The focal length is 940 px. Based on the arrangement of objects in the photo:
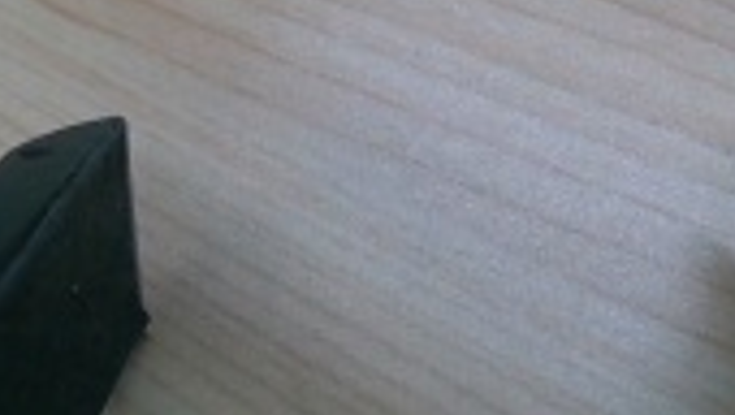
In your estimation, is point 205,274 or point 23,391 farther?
point 205,274

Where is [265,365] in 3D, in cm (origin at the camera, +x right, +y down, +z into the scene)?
(-1.1, 1.7, 10.4)

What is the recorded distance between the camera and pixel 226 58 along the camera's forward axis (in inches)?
4.73

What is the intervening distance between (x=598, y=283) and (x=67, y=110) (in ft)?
0.222

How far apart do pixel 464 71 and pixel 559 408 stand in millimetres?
43

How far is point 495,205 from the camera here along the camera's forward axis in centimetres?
11.2

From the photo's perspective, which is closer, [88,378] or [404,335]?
[88,378]

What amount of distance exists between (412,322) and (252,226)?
22 mm

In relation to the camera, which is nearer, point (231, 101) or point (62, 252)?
point (62, 252)

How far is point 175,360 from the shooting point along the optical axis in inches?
4.11

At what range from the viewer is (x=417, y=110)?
117 millimetres

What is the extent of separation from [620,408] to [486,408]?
0.014 m

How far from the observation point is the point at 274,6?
0.124 metres

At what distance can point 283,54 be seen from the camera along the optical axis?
12.1 centimetres

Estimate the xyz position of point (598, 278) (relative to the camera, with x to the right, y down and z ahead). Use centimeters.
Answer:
(2.6, 0.8, 10.8)

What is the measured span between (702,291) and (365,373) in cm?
3.9

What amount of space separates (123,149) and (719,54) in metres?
0.079

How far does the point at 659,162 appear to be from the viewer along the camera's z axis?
0.114 m

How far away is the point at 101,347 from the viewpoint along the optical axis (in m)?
0.082

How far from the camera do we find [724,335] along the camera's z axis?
10.6cm

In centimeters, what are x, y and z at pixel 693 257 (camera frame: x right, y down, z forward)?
(3.8, 0.6, 11.0)
